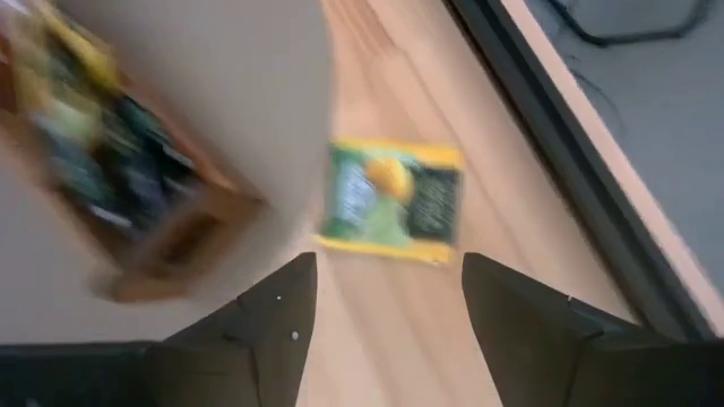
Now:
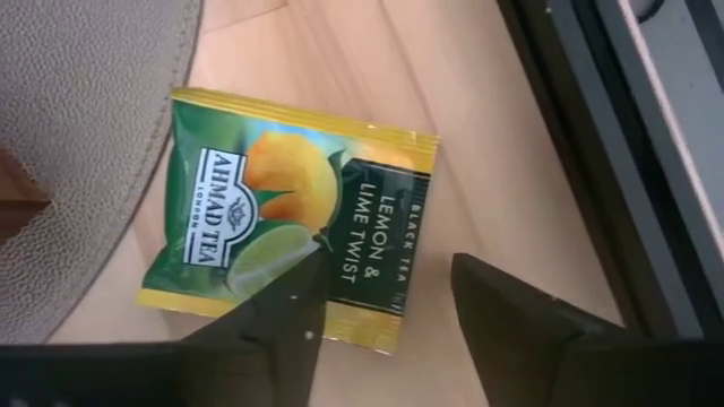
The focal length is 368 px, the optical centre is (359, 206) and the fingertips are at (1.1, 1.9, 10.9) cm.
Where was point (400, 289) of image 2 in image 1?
[449, 233]
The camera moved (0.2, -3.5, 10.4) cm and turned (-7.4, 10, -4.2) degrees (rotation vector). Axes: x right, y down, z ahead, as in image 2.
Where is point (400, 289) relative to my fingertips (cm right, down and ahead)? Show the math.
Same point in image 1: (449, 233)
Lens distortion: small
Corrected for the turn = (449, 233) rotated by (7.4, -10, 4.2) degrees = (383, 189)
Shift in y = 189 - 289 = -100 px
Pixels from centre = 189 - 206 = -17 px
Depth = (focal length * move down - pixels from centre * move ahead) / shift = (368 * (-3.5) - (-17) * 10.4) / (-100) = (-1288 - (-176.8)) / (-100) = -1111.2 / (-100) = 11.1 cm
Right of the camera = (x - centre x) * depth / focal length = (400 - 359) * 11.1 / 368 = 1.2 cm
Down from the camera = (y - centre y) * depth / focal length = (289 - 206) * 11.1 / 368 = 2.5 cm
Offset = (right, down, depth) - fingertips = (1.2, 2.5, 11.1) - (1.1, 1.9, 10.9) = (0.1, 0.6, 0.2) cm
Would closing now pinch that exact spot? yes
